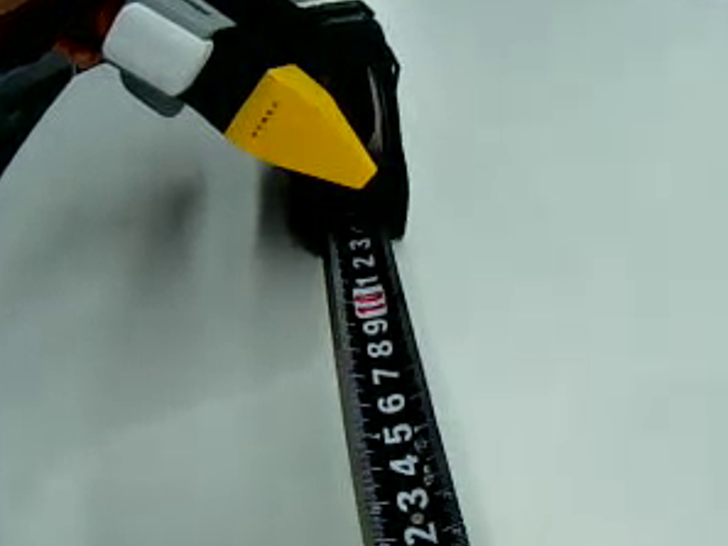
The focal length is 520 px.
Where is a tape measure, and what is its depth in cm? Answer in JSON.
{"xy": [415, 534], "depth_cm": 11.4}
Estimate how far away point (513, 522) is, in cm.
13.7
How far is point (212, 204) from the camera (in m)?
0.231
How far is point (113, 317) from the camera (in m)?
0.188
